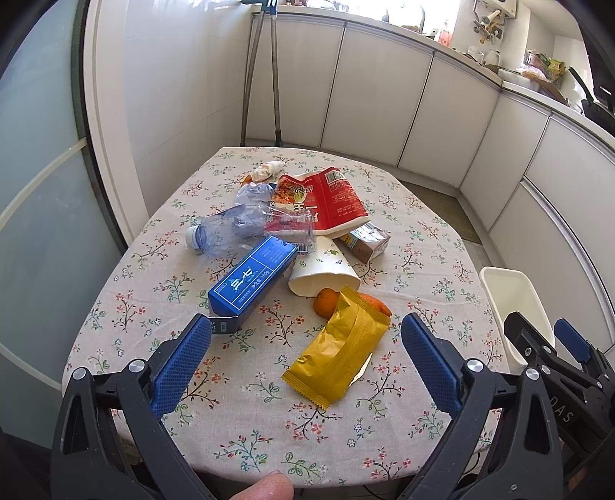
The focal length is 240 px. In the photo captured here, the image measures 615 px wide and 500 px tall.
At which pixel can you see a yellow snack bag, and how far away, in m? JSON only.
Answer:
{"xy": [338, 354], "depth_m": 0.218}

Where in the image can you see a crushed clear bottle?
(231, 227)

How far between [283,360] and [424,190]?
47.93 inches

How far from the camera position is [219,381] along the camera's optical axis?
0.670 feet

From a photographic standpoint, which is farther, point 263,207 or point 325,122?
point 325,122

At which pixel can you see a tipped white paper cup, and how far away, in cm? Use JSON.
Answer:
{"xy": [327, 269], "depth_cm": 27.7}

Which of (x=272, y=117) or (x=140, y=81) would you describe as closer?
(x=140, y=81)

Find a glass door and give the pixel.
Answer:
[39, 212]

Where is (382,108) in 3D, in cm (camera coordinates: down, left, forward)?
(-64.2, -33.9, 89.0)

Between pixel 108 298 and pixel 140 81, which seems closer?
pixel 108 298

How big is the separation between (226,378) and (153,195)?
0.515 metres

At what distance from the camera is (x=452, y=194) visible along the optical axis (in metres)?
1.156

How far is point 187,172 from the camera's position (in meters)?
0.657

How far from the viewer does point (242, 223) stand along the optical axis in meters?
0.297

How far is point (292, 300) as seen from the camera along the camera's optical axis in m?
0.290

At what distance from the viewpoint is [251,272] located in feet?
0.793

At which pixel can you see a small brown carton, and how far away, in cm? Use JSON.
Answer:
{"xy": [365, 242], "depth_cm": 33.4}

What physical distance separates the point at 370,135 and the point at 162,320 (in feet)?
3.581

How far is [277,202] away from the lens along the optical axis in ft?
1.032

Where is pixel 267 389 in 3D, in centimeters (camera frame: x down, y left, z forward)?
(14.0, 4.0, 20.8)

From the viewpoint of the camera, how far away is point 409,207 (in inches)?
19.58

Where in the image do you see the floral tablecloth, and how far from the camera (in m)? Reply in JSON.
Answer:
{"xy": [162, 292], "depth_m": 0.261}
